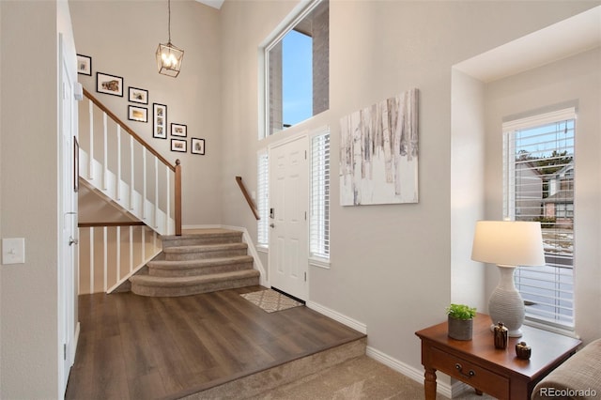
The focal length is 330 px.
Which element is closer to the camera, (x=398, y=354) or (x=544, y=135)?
(x=544, y=135)

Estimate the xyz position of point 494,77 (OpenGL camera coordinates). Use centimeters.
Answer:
(143, 90, -239)

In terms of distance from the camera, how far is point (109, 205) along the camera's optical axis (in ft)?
16.9

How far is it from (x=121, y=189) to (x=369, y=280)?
368 cm

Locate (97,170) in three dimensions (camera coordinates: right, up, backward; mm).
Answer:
(-2734, 398, -4371)

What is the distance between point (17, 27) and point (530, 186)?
3.13 metres

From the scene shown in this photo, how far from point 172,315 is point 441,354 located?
8.88ft

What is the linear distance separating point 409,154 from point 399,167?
0.13m

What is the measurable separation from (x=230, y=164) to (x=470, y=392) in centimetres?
484

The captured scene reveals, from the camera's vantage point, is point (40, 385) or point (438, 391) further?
point (438, 391)

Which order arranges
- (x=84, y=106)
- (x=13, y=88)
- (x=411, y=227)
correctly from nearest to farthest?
(x=13, y=88) → (x=411, y=227) → (x=84, y=106)

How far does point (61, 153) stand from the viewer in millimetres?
1770

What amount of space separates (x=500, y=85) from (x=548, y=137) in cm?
53

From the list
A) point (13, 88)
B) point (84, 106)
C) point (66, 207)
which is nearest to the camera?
point (13, 88)

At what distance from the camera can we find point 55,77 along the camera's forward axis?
5.53 ft

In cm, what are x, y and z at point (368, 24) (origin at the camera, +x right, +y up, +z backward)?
(60, 154, -286)

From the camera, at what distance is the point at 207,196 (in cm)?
626

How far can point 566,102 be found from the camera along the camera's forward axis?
6.60 ft

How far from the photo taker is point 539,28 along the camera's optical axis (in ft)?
5.90

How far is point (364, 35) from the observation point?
2900 mm

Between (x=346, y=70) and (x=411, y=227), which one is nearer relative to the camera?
(x=411, y=227)

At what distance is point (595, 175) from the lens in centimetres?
189

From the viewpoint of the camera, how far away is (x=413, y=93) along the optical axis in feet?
8.06
